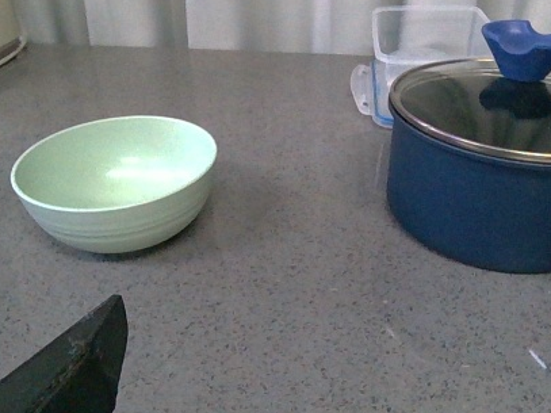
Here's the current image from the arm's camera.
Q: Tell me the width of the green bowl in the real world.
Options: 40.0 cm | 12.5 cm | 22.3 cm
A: 12.5 cm
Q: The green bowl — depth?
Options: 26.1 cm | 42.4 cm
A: 42.4 cm
